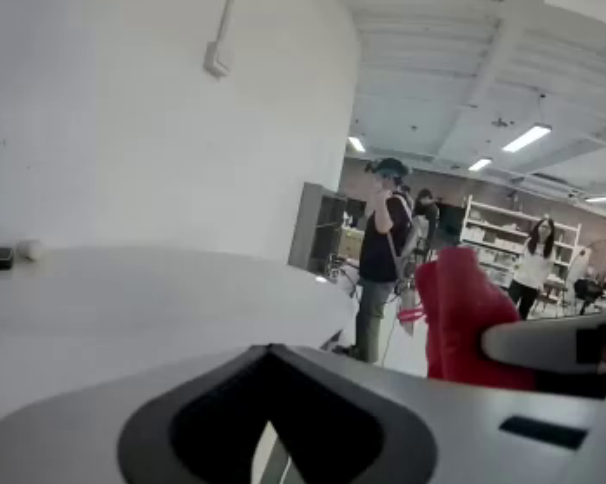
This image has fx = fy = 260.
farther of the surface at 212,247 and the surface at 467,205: the surface at 467,205
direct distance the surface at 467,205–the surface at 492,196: 63.3 cm
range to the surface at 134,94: 48.5 cm
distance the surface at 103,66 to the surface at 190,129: 30.7 cm
